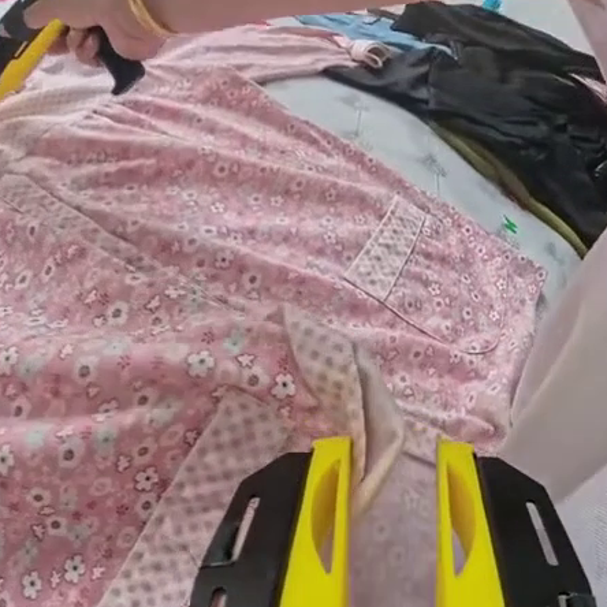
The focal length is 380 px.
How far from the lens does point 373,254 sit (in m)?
0.323

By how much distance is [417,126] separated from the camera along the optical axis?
0.538 meters

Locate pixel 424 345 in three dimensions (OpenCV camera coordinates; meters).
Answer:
(0.086, 0.027, 0.268)

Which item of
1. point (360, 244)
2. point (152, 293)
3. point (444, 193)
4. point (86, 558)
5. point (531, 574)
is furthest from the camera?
point (444, 193)

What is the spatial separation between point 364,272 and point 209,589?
10.41 inches

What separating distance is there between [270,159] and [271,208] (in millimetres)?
62

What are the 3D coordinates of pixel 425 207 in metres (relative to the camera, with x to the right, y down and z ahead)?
(0.120, -0.105, 0.395)

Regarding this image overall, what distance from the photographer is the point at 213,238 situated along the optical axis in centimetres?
27.6

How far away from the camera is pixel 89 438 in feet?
0.571

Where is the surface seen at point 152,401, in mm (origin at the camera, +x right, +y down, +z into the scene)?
(-81, 46, 197)

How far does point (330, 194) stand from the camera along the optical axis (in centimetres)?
34.7

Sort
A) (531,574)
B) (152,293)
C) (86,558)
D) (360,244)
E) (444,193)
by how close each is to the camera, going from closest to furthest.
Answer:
(531,574), (86,558), (152,293), (360,244), (444,193)

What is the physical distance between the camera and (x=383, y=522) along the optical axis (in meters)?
0.187

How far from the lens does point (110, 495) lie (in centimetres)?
16.6

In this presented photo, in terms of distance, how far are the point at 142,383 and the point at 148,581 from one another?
99 mm

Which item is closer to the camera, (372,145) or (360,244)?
(360,244)

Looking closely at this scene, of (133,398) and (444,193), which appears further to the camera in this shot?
(444,193)

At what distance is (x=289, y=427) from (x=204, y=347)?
0.218ft

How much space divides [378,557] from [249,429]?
10.0cm

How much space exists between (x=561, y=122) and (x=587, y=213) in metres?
0.185

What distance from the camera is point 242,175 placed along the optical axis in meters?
0.320

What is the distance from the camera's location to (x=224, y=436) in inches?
7.78

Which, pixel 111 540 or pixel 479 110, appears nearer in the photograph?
pixel 111 540
